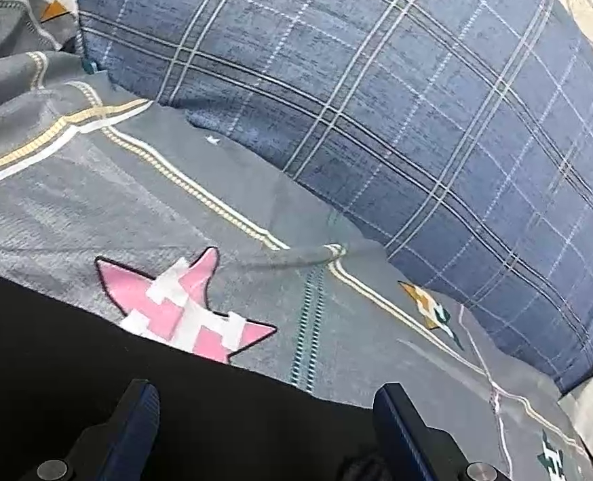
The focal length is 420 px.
**Question:** is the spot at (441, 21) closer than 80 cm to the camera
True or false?
**Answer:** True.

**Question:** As seen in the photo, which lies farther from the camera: the spot at (437, 100) or the spot at (586, 400)?
**Answer:** The spot at (586, 400).

**Question:** Where in the image can you see the large blue plaid pillow? Don't guess: give n/a if it isn't shown.
**Answer:** (372, 72)

